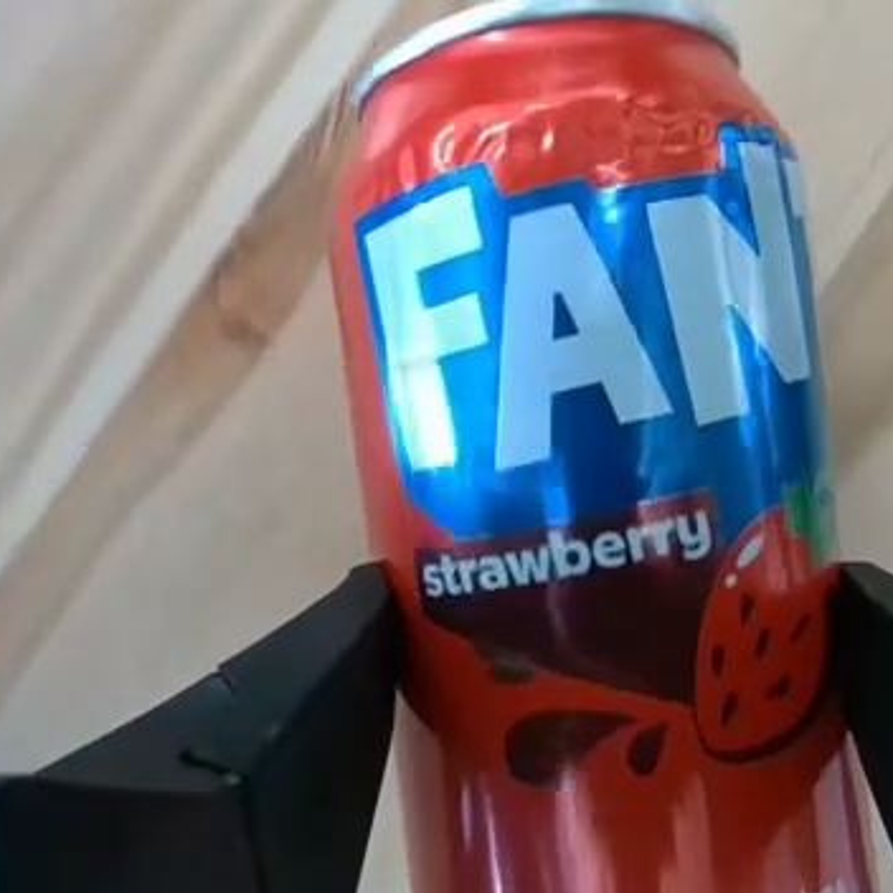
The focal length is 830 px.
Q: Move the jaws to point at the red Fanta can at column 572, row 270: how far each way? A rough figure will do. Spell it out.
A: one centimetre left, five centimetres up
